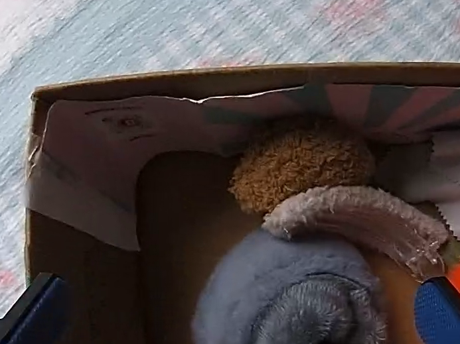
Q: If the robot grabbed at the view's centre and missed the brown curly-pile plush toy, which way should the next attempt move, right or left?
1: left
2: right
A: 2
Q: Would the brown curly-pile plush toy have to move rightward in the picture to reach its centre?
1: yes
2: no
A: 2
